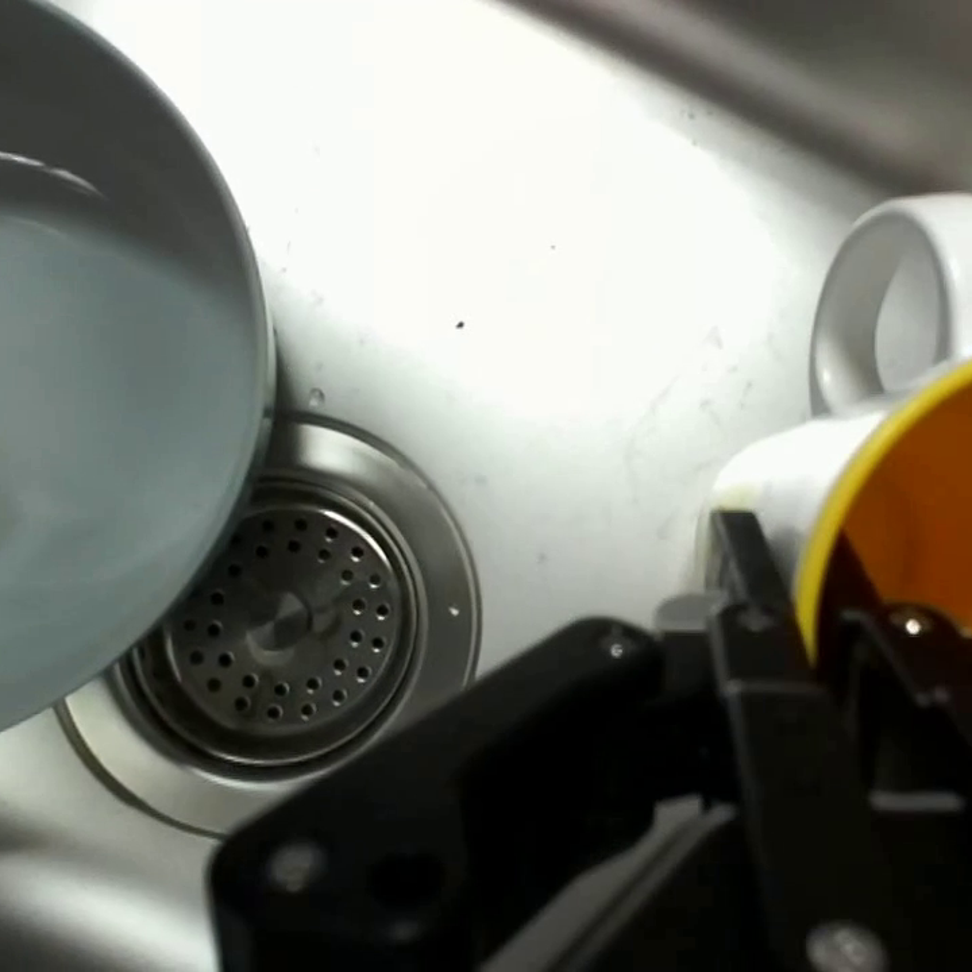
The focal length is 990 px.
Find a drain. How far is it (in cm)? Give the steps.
Pixel: (272, 666)
Edges: (204, 753), (379, 523)
Size in pixels = √((379 - 204)² + (753 - 523)²) = 289 px
Physical size ≈ 7.7 cm
Depth = focal length × physical size / size in pixels = 990 × 7.7 / 289 = 26.4 cm
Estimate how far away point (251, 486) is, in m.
0.26
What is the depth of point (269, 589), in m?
0.27
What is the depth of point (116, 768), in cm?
26.4
